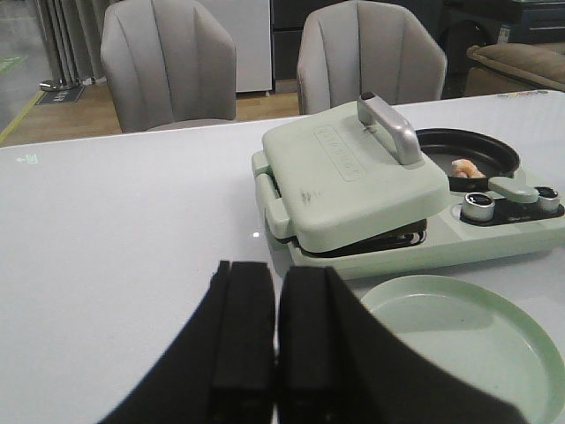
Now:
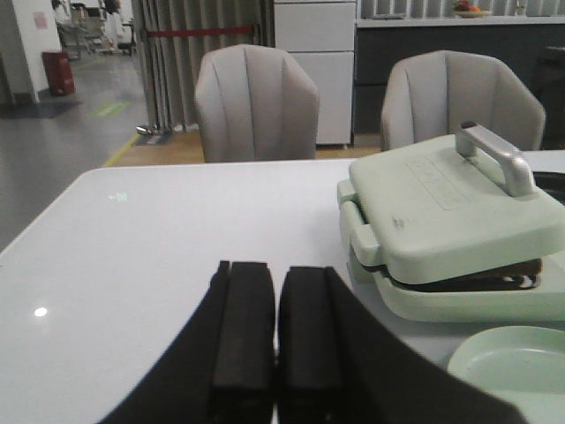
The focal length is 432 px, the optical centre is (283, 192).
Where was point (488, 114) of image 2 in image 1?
[396, 63]
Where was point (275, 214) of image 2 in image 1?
[195, 185]
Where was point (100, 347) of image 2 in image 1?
[25, 344]
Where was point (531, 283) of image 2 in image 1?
[419, 239]
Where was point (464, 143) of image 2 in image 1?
[364, 113]
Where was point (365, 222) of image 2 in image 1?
[279, 194]
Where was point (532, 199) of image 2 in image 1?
[419, 166]
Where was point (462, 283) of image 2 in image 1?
[362, 246]
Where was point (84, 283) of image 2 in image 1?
[0, 280]
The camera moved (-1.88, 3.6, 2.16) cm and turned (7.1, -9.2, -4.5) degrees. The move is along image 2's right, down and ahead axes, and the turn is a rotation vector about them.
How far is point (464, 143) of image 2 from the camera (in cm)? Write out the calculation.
Same point in image 1: (364, 113)
Lens distortion: small
Without the rotation = (364, 113) rotated by (-7.1, 9.2, 4.5) degrees = (441, 175)
Parallax in y = 175 - 143 = 32 px
Pixels from centre = 175 - 192 = -17 px
Depth = (focal length * move down - pixels from centre * move ahead) / parallax = (432 * 3.6 - (-17) * 2.16) / 32 = (1555.2 - (-36.72)) / 32 = 1591.92 / 32 = 49.7 cm
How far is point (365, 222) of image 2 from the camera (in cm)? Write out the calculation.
Same point in image 1: (279, 194)
Lens distortion: small
Without the rotation = (279, 194) rotated by (-7.1, 9.2, 4.5) degrees = (347, 251)
Parallax in y = 251 - 222 = 29 px
Pixels from centre = 251 - 192 = 59 px
Depth = (focal length * move down - pixels from centre * move ahead) / parallax = (432 * 3.6 - 59 * 2.16) / 29 = (1555.2 - 127.44) / 29 = 1427.76 / 29 = 49.2 cm
